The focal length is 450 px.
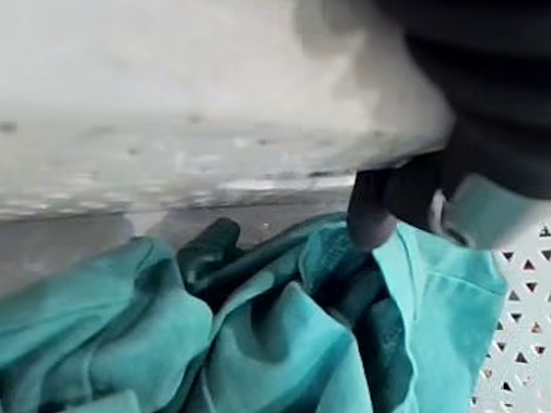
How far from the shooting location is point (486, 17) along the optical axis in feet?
0.144

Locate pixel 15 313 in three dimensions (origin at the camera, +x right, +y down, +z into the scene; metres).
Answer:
(-0.056, 0.023, 0.105)

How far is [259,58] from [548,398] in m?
0.233

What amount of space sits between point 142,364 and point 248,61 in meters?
0.085

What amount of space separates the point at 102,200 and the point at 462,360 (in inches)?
6.50

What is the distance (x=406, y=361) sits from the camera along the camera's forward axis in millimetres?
135

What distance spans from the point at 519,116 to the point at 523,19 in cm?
1.2

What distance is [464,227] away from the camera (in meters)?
0.078

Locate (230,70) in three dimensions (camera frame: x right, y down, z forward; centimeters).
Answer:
(-0.5, -1.5, 4.7)

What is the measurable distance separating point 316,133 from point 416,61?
0.055 feet

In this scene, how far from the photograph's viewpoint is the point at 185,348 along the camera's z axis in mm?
118

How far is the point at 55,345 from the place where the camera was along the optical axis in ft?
0.335

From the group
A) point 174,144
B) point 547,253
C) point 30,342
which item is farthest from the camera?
point 547,253

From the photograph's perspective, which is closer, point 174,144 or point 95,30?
point 95,30

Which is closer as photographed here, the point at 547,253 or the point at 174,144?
the point at 174,144

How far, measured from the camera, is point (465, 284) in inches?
7.63

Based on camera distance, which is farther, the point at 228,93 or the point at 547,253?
the point at 547,253

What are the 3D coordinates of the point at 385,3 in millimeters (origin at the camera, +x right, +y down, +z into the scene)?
(13, -24, 51)

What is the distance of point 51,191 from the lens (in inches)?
3.65

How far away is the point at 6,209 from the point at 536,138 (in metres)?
0.110

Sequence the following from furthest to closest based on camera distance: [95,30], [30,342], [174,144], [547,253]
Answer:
[547,253]
[30,342]
[174,144]
[95,30]

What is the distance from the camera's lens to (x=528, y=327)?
0.703 ft

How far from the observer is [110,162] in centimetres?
7.0
